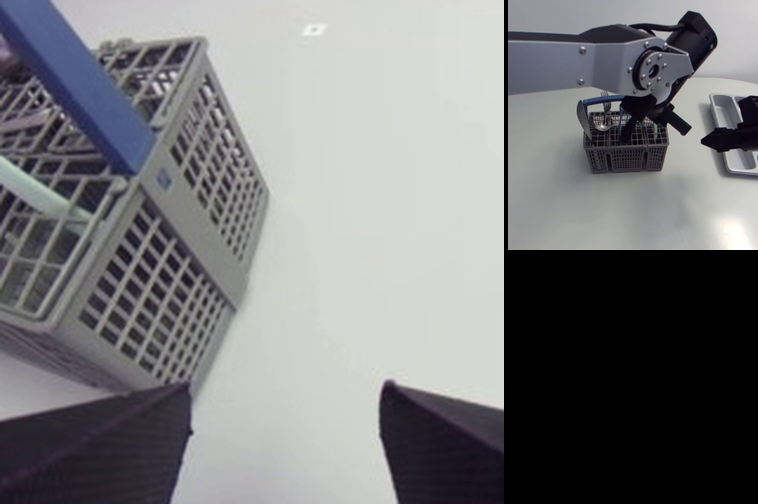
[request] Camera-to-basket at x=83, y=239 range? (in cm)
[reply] 18.4cm.
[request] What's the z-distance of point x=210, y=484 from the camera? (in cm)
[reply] 24.2cm.
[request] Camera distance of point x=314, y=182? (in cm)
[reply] 32.1cm.
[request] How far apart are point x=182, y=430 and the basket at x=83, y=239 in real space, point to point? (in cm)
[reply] 9.1cm.
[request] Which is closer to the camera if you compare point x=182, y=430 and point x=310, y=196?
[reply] Point x=182, y=430.
